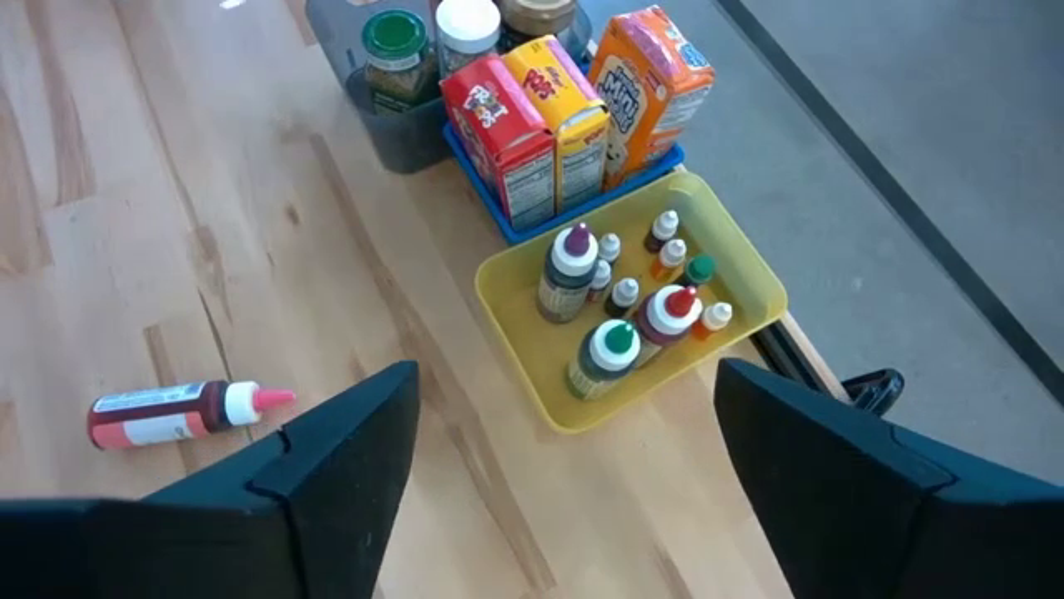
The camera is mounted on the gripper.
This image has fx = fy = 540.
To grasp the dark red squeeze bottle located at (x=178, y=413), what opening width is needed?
3.3 centimetres
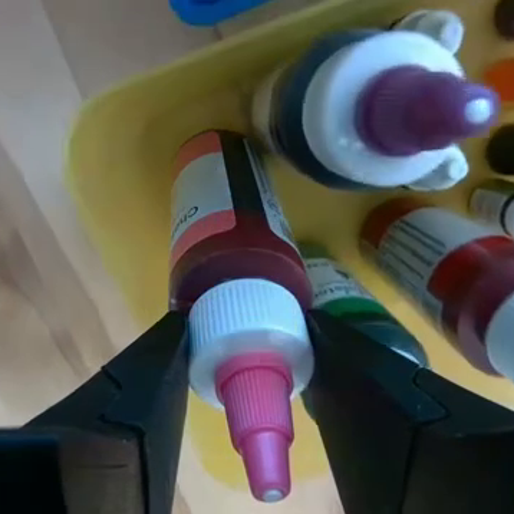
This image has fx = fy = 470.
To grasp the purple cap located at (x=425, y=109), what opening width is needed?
1.2 centimetres
